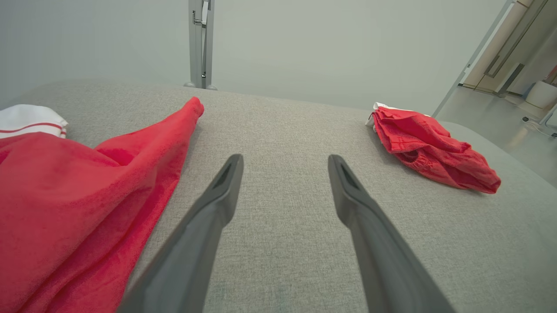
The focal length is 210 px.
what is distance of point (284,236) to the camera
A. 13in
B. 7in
B
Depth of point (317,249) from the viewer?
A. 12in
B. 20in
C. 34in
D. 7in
D
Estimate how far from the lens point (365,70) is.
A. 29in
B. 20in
A
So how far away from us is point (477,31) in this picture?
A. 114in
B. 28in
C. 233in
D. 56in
B
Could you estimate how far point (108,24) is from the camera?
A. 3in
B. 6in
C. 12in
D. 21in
D
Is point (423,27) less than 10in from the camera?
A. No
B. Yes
A
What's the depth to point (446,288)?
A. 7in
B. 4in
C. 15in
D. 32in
A
